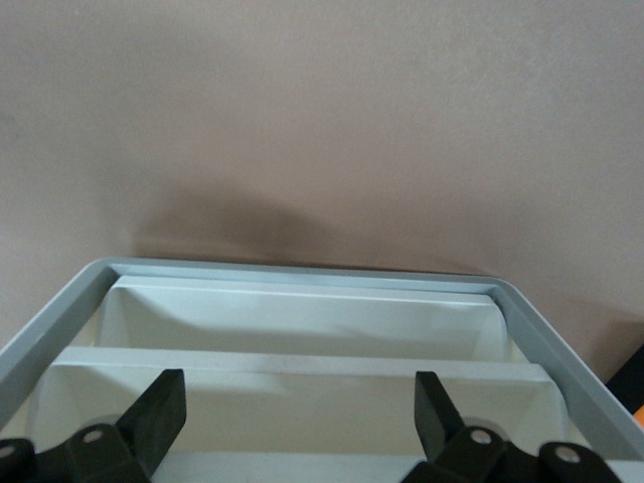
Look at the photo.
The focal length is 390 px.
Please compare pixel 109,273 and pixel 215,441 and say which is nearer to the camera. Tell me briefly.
Pixel 215,441, by the look of it.
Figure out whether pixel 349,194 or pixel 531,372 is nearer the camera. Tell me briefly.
Closer: pixel 531,372
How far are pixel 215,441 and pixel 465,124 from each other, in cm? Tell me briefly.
22.5 centimeters or so.
